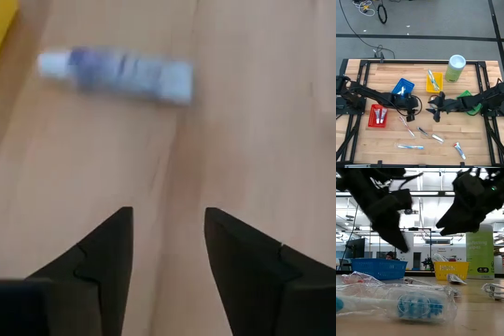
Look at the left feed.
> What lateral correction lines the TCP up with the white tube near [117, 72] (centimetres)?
left 2.7
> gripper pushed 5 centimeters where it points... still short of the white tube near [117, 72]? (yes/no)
yes
